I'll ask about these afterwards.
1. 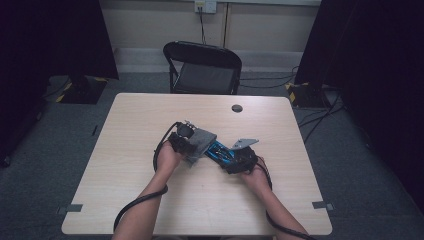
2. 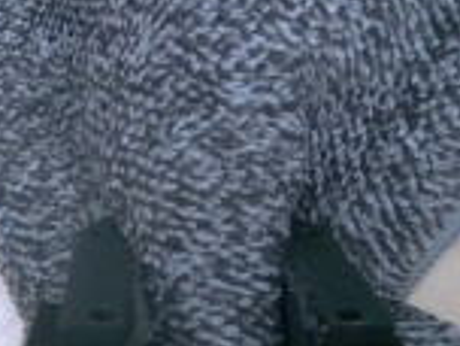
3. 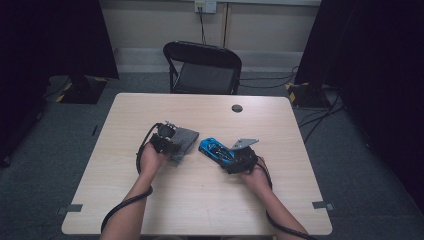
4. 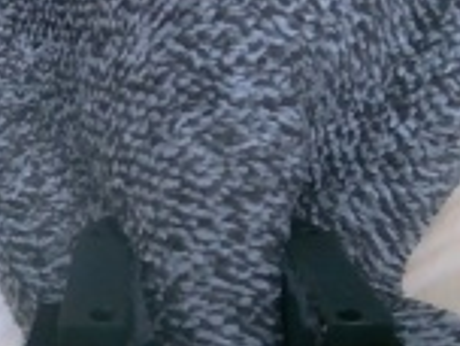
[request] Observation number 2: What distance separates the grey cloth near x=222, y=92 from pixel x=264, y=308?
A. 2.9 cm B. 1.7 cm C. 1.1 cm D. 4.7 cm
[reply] A. 2.9 cm
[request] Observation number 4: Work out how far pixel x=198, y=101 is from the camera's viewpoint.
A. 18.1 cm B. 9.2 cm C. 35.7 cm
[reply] B. 9.2 cm
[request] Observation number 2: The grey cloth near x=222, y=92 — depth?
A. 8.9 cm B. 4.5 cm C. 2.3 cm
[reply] A. 8.9 cm
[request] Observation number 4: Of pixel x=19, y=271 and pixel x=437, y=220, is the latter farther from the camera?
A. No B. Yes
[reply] B. Yes
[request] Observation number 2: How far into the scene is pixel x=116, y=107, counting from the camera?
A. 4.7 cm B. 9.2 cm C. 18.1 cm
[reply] B. 9.2 cm
